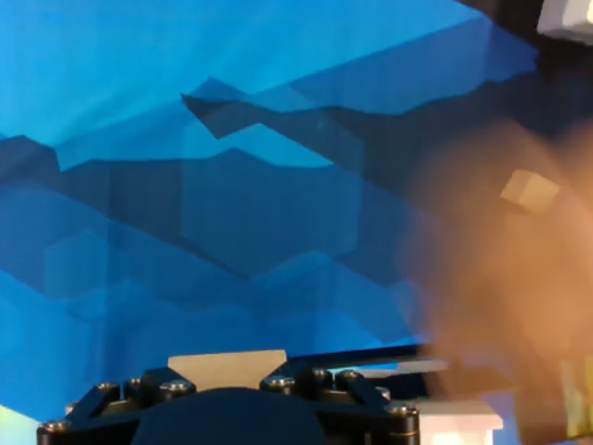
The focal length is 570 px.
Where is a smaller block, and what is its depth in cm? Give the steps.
Pixel: (530, 191)
Endpoints: (522, 206), (540, 174)
Apparent span = sqrt((540 - 522)**2 + (206 - 174)**2) = 37 px
Actual span ~ 3.2 cm
Distance = focal length * actual span / apparent span = 570 * 3.2 / 37 = 49.3 cm
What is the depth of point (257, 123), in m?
0.52
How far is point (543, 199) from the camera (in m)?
0.52
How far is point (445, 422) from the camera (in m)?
0.38
